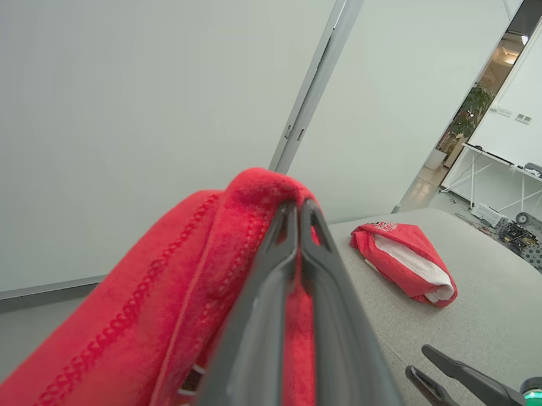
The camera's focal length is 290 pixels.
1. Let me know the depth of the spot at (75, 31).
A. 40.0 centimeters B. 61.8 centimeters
A
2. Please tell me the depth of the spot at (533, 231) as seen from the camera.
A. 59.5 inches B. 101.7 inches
B
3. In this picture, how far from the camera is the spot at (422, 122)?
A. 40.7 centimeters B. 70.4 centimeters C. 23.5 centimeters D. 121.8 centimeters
D
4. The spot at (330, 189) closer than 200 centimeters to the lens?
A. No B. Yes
B
